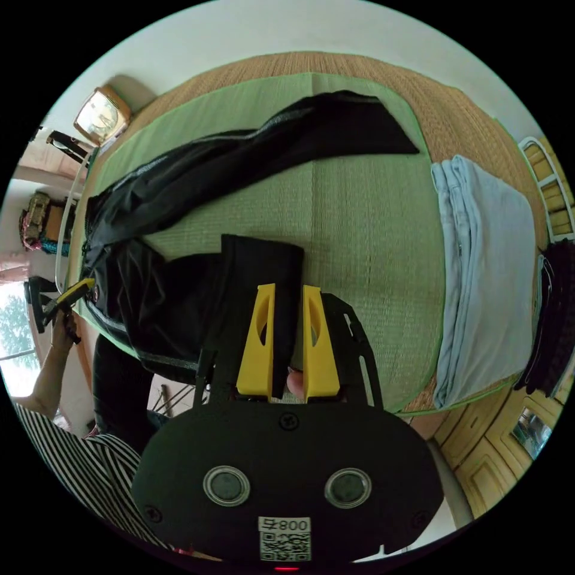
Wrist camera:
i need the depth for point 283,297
Point 283,297 sits about 20 cm away.
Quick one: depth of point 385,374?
Around 20 cm.
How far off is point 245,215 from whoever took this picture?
It's roughly 22 cm from the lens.
